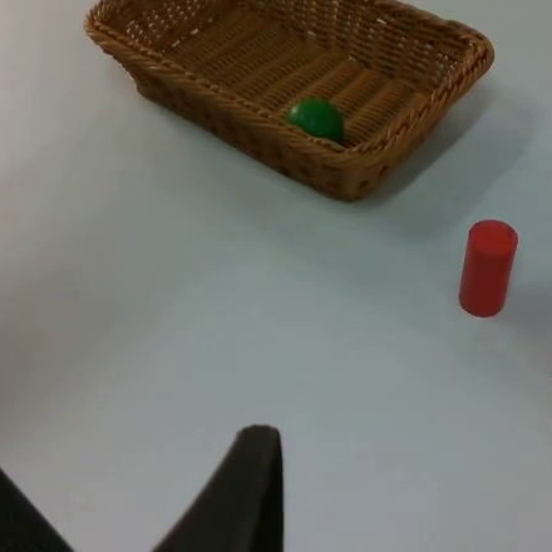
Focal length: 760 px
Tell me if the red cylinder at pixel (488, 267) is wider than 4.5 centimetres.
nope
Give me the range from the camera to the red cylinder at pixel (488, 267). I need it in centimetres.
45.1 centimetres
